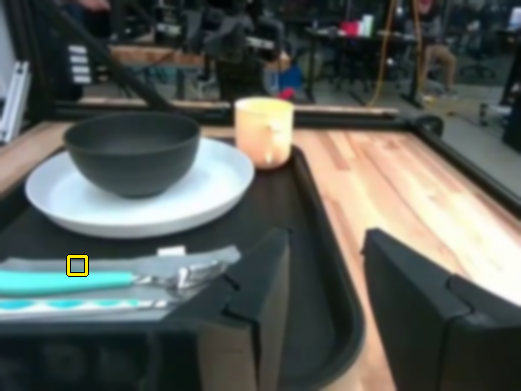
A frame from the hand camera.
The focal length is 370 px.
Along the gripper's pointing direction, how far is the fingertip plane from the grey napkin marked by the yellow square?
about 17.6 centimetres
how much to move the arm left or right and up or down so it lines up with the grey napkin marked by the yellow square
20.3 centimetres left and 11.9 centimetres down
